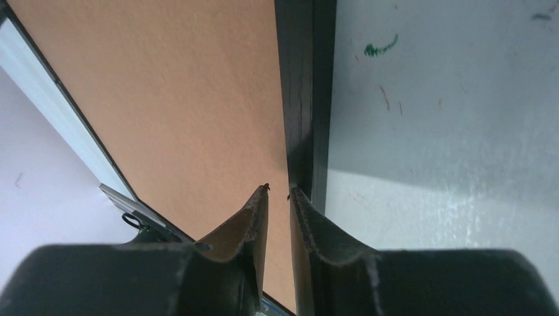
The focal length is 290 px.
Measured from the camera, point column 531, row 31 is 2.7 inches away.
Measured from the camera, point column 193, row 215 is 14.1 inches away.
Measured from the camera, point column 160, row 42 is 6.6 inches away.
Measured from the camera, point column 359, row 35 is 3.8 inches away.
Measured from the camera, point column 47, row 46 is 11.6 inches away.
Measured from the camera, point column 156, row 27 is 6.3 inches away.
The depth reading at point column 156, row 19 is 6.1 inches.
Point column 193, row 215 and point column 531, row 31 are 13.9 inches apart.
